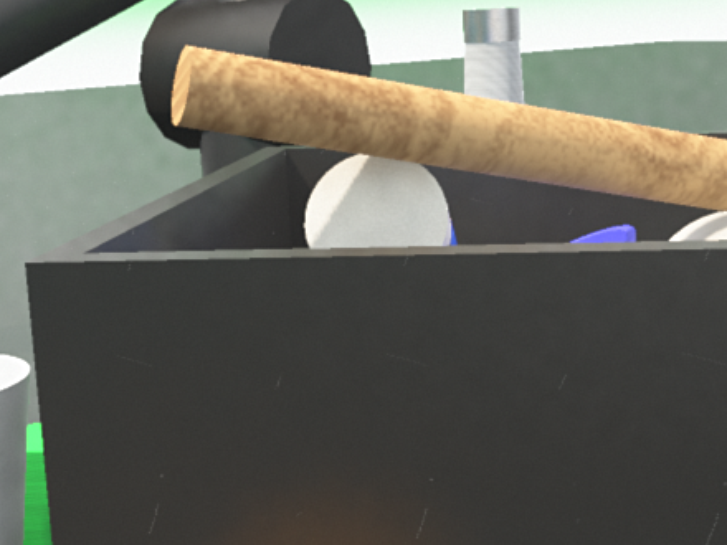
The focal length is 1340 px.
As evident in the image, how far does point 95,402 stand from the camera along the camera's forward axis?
1.233 feet

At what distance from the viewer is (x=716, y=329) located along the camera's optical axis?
0.345m

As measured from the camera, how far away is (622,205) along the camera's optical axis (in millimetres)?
628

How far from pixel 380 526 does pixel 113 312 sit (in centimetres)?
9.5

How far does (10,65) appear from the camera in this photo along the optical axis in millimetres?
899

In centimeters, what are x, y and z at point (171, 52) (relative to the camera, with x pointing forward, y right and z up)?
(88.0, -12.7, 14.6)

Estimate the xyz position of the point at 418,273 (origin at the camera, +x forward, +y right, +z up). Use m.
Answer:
(0.354, 0.015, 0.000)

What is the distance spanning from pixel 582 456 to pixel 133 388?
12.5 centimetres

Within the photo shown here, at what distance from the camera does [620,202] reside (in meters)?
0.627

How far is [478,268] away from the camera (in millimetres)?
351

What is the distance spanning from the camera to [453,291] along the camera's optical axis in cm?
35.3

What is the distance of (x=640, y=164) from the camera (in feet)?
1.477

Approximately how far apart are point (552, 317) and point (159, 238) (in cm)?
15.7

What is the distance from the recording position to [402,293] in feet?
1.167

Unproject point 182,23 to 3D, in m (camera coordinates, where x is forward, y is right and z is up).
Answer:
(0.883, -0.120, 0.165)
